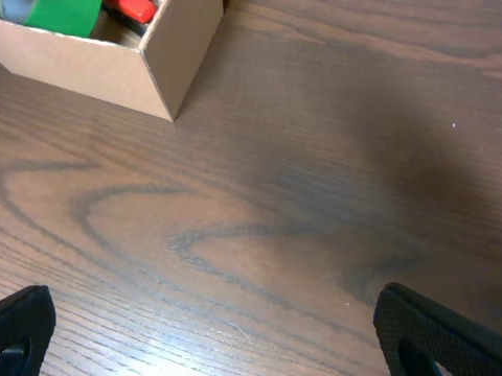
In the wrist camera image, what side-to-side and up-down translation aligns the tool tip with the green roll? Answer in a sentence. Move 130 mm to the left and 84 mm up to align with the green roll.
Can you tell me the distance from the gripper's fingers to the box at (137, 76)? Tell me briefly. Looks like 212 mm.
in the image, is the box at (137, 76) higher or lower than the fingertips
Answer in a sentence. The box at (137, 76) is higher in the image.
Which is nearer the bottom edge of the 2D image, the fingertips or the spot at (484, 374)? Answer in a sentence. The spot at (484, 374) is nearer the bottom of the 2D image than the fingertips.
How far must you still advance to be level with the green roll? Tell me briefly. About 246 mm along the axis.
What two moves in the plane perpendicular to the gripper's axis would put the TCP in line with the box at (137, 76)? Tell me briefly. Shift 59 mm to the left and 40 mm up.
